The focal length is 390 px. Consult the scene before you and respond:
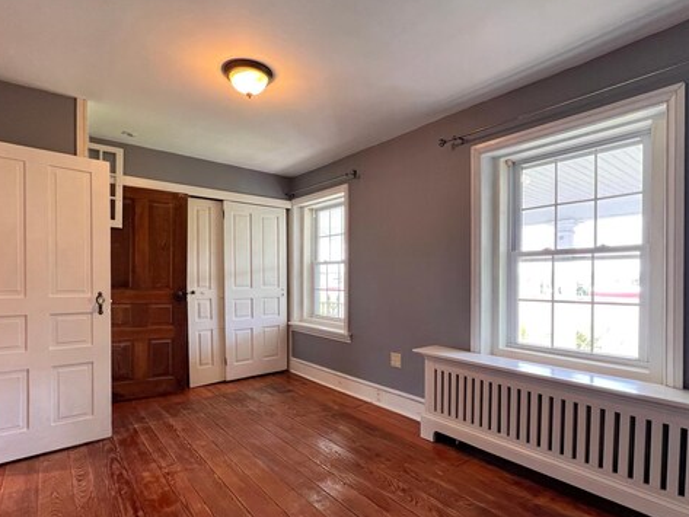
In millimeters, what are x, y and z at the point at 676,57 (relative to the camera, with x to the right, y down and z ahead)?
(1683, -1007, 1998)

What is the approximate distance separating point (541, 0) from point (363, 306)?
269cm

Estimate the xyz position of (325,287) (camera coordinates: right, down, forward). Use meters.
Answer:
(-0.22, 0.37, 4.64)

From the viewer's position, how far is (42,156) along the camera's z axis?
8.79ft

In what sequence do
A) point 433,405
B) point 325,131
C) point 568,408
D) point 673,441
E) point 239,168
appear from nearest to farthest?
point 673,441
point 568,408
point 433,405
point 325,131
point 239,168

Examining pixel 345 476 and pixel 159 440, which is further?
pixel 159 440

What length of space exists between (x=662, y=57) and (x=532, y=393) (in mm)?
1926

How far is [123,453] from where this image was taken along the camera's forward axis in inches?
101

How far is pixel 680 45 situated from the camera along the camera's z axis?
1.99 m

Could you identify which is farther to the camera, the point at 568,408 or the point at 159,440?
the point at 159,440

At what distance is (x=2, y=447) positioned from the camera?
7.97 feet

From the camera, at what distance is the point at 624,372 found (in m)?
2.11

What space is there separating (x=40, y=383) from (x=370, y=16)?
3.02 metres

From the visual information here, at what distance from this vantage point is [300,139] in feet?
12.2

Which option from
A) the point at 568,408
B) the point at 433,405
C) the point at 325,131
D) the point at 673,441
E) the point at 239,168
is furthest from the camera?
the point at 239,168

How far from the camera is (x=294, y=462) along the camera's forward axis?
2.43 meters

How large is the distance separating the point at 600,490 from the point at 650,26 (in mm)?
2400

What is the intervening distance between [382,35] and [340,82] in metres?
0.56

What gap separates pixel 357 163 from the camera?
13.1 feet

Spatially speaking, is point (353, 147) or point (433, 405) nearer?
point (433, 405)

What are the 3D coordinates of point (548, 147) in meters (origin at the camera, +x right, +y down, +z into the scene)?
(1.37, -0.73, 2.61)

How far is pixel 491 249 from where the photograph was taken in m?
2.84

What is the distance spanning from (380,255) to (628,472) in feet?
7.87
